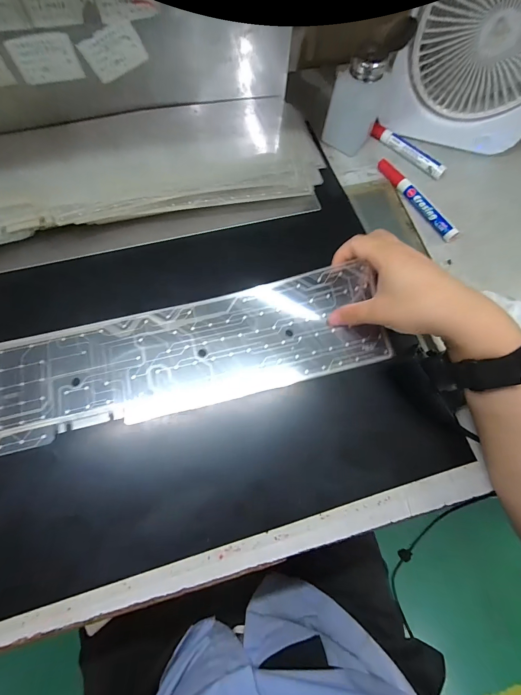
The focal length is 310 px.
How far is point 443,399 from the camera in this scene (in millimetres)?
310

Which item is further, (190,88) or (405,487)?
(190,88)

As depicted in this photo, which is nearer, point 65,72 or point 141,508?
point 141,508

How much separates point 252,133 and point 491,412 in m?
0.43

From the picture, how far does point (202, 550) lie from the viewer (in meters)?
0.26

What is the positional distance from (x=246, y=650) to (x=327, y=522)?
0.22 meters

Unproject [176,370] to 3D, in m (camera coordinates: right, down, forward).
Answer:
(-0.084, 0.023, 0.313)

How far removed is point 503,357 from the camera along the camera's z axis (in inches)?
9.46

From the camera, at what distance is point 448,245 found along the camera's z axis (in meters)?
0.39

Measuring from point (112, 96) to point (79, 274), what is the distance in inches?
8.50

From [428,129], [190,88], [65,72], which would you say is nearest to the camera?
[65,72]

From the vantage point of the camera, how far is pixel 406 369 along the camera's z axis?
0.32 m

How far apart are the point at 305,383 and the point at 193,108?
0.38 m

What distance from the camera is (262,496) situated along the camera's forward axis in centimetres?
27.6

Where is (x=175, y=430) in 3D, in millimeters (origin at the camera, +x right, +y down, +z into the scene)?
(-80, 78, 294)

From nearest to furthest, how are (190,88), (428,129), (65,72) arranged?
(65,72) → (190,88) → (428,129)

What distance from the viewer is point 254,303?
0.34m

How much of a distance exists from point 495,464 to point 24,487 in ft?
1.36

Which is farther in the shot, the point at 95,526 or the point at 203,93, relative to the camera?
the point at 203,93

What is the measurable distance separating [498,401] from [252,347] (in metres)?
0.22

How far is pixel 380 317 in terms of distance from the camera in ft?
0.95

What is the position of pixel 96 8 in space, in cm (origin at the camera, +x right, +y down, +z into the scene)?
(-15.7, -32.5, 30.0)

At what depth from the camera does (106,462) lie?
28.6 cm
